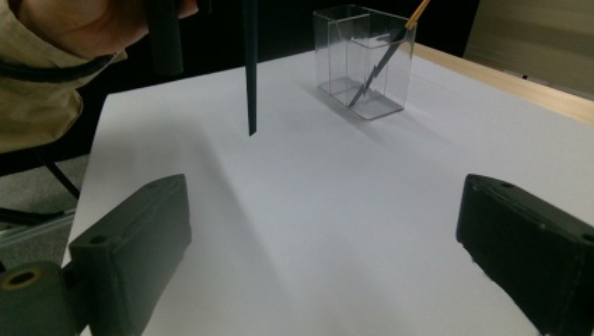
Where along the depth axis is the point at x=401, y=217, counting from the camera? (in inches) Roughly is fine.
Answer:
9 inches
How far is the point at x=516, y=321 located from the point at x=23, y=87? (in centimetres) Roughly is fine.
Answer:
39 centimetres
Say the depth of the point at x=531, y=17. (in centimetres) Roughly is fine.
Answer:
112 centimetres
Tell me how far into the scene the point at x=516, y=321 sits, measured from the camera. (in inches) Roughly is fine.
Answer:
7 inches
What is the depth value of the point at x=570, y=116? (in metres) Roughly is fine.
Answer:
0.35 metres
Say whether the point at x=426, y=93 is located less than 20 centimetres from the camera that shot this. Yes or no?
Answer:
no
